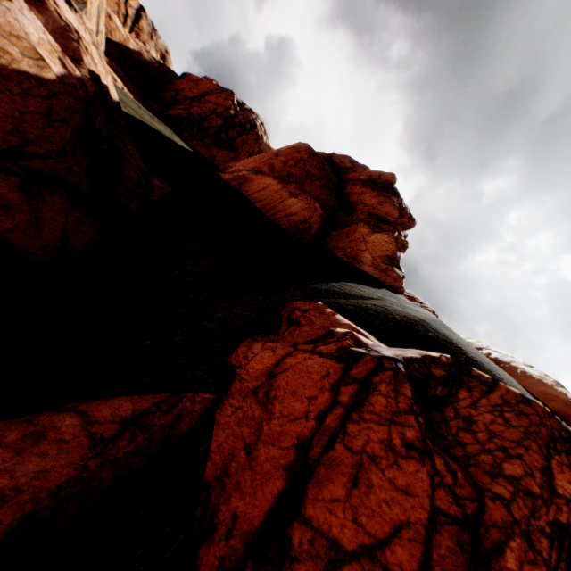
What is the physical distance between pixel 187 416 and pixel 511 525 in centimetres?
397

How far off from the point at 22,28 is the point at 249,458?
9.43 meters

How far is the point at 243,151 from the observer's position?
3241 cm

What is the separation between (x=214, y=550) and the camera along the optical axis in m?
3.16

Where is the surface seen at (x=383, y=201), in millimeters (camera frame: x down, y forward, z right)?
(-5099, 17266, 5908)

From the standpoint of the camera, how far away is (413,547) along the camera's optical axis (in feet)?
8.63

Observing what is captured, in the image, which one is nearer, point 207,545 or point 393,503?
point 393,503

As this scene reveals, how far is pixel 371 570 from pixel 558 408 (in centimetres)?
689

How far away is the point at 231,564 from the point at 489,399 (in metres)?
3.73

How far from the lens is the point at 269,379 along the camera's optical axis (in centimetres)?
457

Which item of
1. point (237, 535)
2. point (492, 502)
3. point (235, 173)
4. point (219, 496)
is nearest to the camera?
point (492, 502)

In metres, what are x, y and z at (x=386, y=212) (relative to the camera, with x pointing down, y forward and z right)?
(-4.29, 16.86, 5.98)

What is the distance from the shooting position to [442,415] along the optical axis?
3.88 m

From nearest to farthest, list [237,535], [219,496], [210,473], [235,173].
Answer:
1. [237,535]
2. [219,496]
3. [210,473]
4. [235,173]

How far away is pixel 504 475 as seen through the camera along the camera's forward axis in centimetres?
302

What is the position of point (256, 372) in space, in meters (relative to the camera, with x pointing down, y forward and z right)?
(1.44, 4.74, -0.48)

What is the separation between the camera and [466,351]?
7059mm

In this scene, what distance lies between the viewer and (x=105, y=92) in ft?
34.4

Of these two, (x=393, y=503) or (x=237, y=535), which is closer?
(x=393, y=503)

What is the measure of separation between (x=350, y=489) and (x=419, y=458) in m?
0.83

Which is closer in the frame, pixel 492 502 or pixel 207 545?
pixel 492 502

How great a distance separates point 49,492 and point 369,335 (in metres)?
5.45

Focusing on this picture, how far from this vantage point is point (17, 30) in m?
5.82
